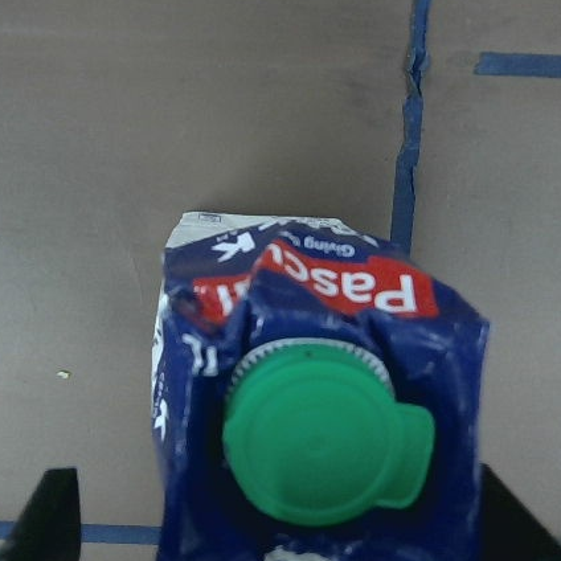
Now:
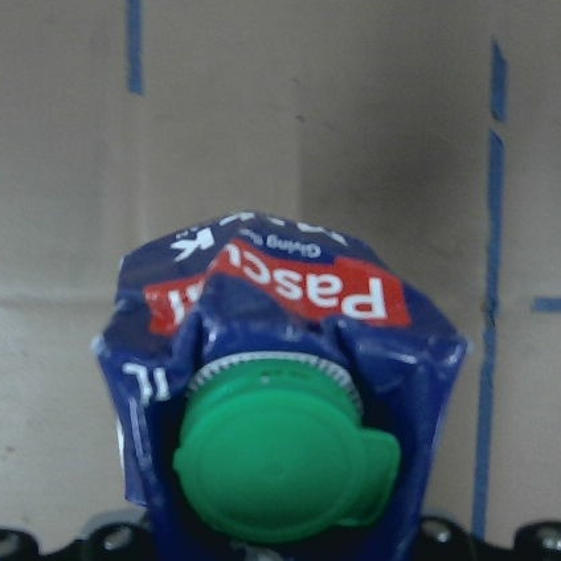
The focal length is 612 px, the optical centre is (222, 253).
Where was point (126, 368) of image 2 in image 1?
moved
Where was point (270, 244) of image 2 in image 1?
moved
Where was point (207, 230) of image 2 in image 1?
moved
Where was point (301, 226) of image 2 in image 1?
moved
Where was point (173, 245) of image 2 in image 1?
moved
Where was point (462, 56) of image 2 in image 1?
out of view
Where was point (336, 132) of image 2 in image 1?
out of view
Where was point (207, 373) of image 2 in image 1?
moved
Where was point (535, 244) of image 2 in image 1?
out of view
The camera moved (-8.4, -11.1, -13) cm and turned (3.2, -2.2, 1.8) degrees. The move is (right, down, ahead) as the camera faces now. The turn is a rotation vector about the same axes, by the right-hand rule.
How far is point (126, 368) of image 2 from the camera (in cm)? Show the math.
Match in image 1: it moved, so can't triangulate
Depth ≈ 10.5 cm
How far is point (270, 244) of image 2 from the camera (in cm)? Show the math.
Match in image 1: it moved, so can't triangulate
Depth ≈ 13.2 cm
